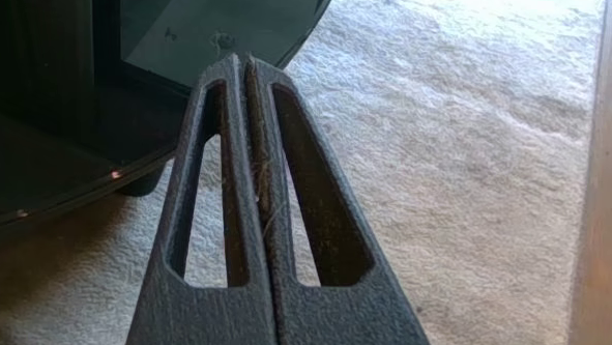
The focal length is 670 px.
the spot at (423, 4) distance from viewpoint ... 129 cm
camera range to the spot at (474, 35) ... 127 cm
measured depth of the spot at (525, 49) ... 127 cm
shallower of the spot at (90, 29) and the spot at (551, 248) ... the spot at (90, 29)
